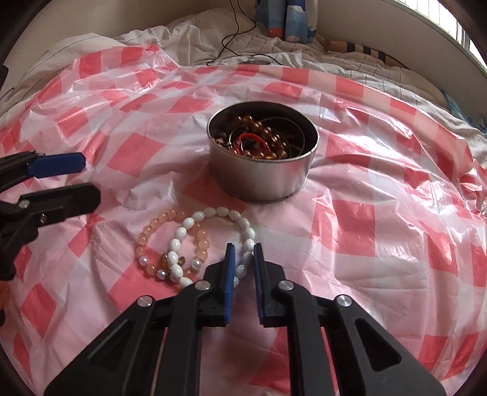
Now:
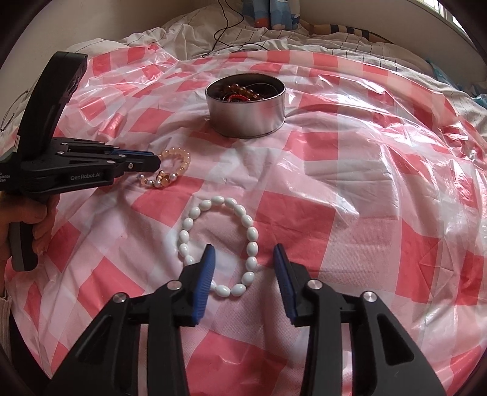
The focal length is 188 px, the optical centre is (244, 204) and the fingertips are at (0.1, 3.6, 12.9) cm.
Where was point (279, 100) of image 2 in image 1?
[310, 156]
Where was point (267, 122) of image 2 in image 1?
[289, 184]
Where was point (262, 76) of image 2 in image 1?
[282, 107]
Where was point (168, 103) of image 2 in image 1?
[158, 129]
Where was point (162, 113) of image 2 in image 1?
[150, 144]
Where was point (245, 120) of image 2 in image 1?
[260, 180]
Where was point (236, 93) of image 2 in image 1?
[248, 130]
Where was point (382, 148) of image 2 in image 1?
[422, 239]
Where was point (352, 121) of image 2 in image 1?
[386, 184]
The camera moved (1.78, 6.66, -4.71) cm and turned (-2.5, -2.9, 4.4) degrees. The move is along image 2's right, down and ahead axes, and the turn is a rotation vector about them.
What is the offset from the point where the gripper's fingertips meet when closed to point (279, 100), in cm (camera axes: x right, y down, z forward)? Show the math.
Same point in image 1: (310, 156)
Lens distortion: too large to triangulate
Depth ~ 18.0 cm
Right of the camera ~ 3.9 cm
Down from the camera ~ -11.4 cm
Offset = (right, down, depth) - fingertips = (3.9, -11.4, 18.0) - (0.1, 3.6, 12.9) = (3.8, -15.0, 5.1) cm
Between the fingers? no
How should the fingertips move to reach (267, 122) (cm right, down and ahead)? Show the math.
Same point in image 1: (289, 184)
Lens distortion: too large to triangulate
Depth ~ 19.5 cm
Right of the camera ~ 2.5 cm
Down from the camera ~ -9.2 cm
Offset = (right, down, depth) - fingertips = (2.5, -9.2, 19.5) - (0.1, 3.6, 12.9) = (2.4, -12.8, 6.6) cm
Between the fingers? no
